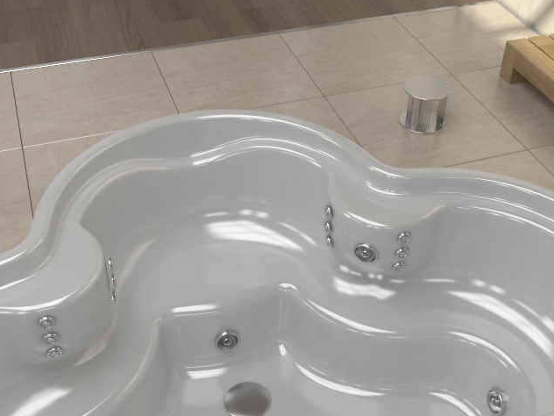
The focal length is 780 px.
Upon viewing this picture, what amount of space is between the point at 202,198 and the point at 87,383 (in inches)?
29.6

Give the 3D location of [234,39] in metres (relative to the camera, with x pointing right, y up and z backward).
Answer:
(-0.16, 0.65, -2.99)

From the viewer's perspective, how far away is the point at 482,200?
2.32 metres

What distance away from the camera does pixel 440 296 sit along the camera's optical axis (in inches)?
96.8

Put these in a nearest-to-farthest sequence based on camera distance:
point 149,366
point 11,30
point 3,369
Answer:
point 3,369
point 149,366
point 11,30

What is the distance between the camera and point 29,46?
293 cm

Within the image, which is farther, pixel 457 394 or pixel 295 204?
pixel 295 204

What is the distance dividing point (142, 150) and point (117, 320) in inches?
21.4

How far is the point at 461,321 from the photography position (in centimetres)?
240

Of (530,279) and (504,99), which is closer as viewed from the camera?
(530,279)

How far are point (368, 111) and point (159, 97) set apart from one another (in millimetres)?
713

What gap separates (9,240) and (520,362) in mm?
1489

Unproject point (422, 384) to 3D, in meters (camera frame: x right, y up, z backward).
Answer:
(0.47, -0.57, -2.49)

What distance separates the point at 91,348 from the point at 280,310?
2.05 ft

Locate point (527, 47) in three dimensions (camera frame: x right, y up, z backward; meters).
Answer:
(0.88, 0.56, -2.68)

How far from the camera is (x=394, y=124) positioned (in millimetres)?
2550

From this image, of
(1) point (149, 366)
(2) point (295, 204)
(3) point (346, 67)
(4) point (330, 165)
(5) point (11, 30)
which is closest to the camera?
(1) point (149, 366)

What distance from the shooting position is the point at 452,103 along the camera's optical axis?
8.71ft

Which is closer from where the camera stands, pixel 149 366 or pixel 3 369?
pixel 3 369

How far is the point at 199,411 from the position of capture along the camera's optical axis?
245cm

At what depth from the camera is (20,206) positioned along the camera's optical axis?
221cm

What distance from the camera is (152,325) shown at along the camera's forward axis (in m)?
2.40

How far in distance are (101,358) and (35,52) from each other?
1.24 metres
